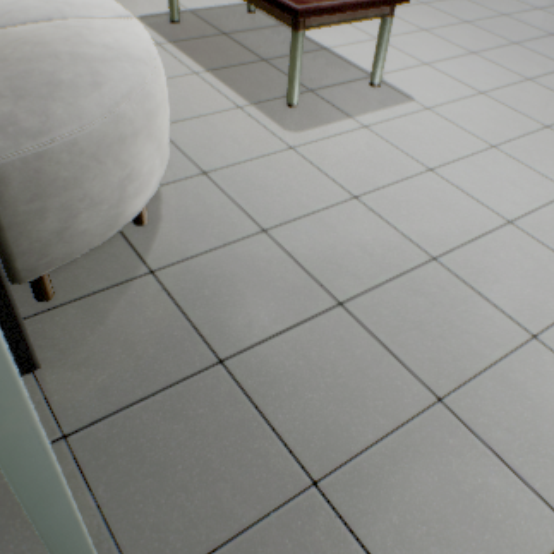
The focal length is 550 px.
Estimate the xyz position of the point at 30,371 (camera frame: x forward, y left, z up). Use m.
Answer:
(1.70, 0.74, -0.29)

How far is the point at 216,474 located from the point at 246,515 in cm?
14

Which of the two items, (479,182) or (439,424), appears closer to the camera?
(439,424)

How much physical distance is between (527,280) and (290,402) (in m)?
1.14

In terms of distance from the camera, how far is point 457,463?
154 centimetres

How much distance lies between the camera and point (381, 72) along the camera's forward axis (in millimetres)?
3368

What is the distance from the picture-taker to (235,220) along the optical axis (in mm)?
2332

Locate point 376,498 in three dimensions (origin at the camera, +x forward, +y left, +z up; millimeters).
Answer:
(1452, -271, -599)

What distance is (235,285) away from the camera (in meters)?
2.04

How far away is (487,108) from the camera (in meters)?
3.32

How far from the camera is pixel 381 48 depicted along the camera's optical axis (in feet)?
10.7

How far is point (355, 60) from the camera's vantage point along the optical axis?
3.73 m

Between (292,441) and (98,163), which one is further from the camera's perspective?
(98,163)

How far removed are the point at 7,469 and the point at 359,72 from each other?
3.35m

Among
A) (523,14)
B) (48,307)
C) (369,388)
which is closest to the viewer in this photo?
(369,388)

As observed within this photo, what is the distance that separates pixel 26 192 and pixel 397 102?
7.77ft

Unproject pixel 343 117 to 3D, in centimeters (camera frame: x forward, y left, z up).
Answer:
(310, -38, 89)

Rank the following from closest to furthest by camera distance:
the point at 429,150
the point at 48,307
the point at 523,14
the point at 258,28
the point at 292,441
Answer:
the point at 292,441, the point at 48,307, the point at 429,150, the point at 258,28, the point at 523,14

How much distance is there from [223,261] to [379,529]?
3.71 feet

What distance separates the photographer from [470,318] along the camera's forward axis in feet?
6.49

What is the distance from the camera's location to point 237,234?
7.43 ft

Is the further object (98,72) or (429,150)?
(429,150)

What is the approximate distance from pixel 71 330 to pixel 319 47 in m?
2.87
